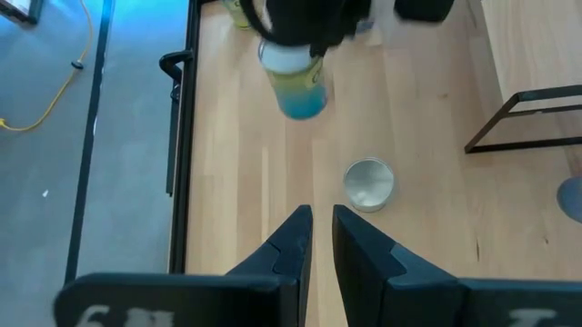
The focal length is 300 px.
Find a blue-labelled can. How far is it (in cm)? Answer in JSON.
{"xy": [294, 69], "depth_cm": 29.9}
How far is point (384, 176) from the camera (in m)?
0.395
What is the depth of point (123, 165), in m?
1.635
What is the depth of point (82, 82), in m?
1.898
